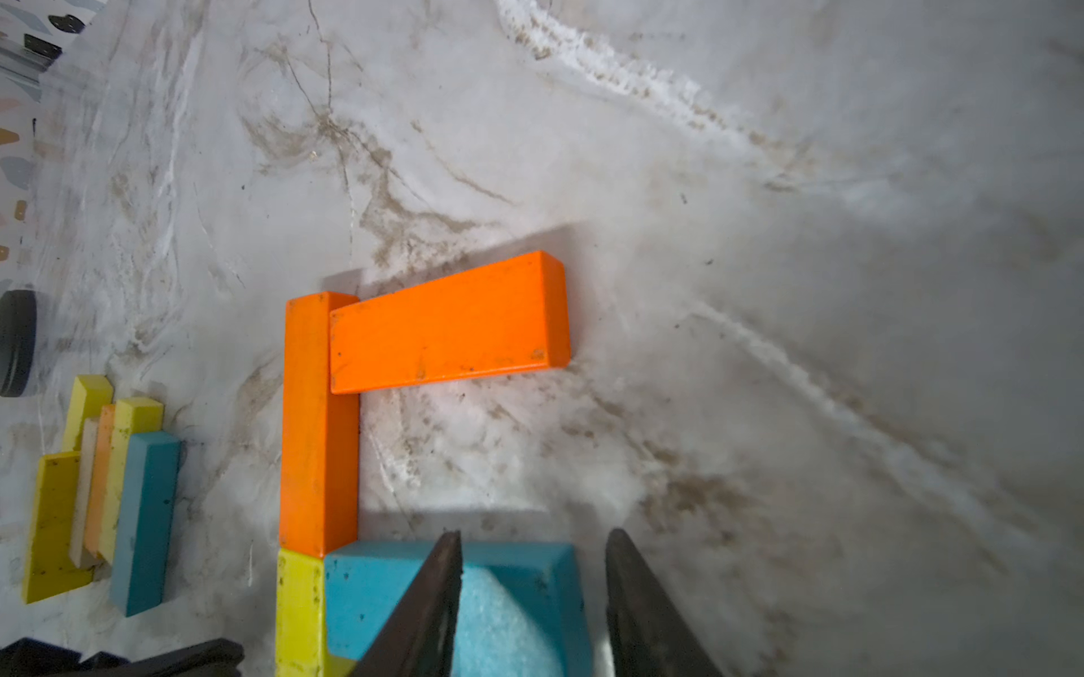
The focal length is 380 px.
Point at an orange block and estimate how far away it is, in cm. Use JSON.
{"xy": [318, 495], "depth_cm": 13.5}
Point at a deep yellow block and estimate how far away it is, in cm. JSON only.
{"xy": [137, 417], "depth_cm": 22.6}
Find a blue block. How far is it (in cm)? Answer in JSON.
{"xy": [144, 523], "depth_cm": 21.1}
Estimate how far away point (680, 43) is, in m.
0.10
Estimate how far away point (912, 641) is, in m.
0.07
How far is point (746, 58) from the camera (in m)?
0.09
